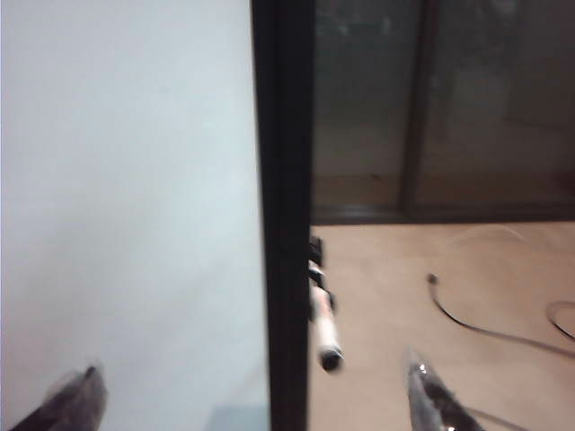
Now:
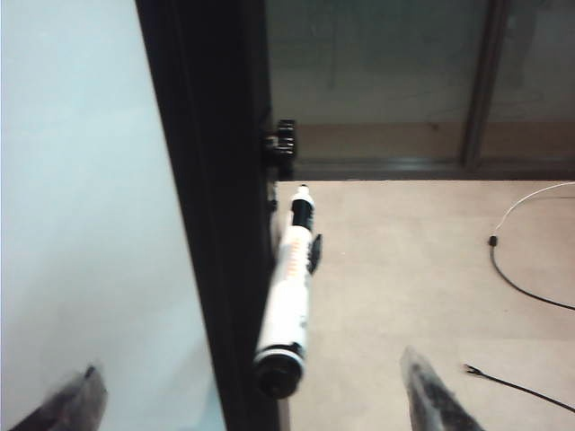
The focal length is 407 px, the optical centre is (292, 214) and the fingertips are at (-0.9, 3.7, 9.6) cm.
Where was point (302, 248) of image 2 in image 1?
[325, 300]
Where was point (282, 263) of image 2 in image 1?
[317, 308]
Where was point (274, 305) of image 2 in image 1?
[320, 329]
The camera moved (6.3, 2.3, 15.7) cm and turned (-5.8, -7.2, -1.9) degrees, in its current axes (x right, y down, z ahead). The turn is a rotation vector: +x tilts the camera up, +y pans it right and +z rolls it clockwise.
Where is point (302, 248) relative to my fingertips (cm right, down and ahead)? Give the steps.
In image 1: (325, 300)
Lens distortion: small
Corrected for the turn = (325, 300) rotated by (5.8, 7.2, 1.9) degrees = (374, 261)
Disparity in x = 374 - 302 = 72 px
Pixels from centre = 374 - 292 = 82 px
Depth = (focal length × move right - pixels from centre × move ahead) / disparity = (407 × 6.3 - 82 × 15.7) / 72 = (2564.1 - 1287.4) / 72 = 1276.7 / 72 = 17.7 cm
Right of the camera = (x - centre x) × depth / focal length = (302 - 292) × 17.7 / 407 = 0.4 cm
Down from the camera = (y - centre y) × depth / focal length = (248 - 214) × 17.7 / 407 = 1.5 cm
Offset = (right, down, depth) - fingertips = (0.4, 1.5, 17.7) - (-0.9, 3.7, 9.6) = (1.3, -2.2, 8.1) cm
Between the fingers? no
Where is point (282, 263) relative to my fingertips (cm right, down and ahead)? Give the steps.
In image 1: (317, 308)
Lens distortion: small
Corrected for the turn = (317, 308) rotated by (5.8, 7.2, 1.9) degrees = (366, 268)
Disparity in x = 366 - 282 = 84 px
Pixels from centre = 366 - 292 = 74 px
Depth = (focal length × move right - pixels from centre × move ahead) / disparity = (407 × 6.3 - 74 × 15.7) / 84 = (2564.1 - 1161.8) / 84 = 1402.3 / 84 = 16.7 cm
Right of the camera = (x - centre x) × depth / focal length = (282 - 292) × 16.7 / 407 = -0.4 cm
Down from the camera = (y - centre y) × depth / focal length = (263 - 214) × 16.7 / 407 = 2.0 cm
Offset = (right, down, depth) - fingertips = (-0.4, 2.0, 16.7) - (-0.9, 3.7, 9.6) = (0.5, -1.7, 7.1) cm
Between the fingers? no
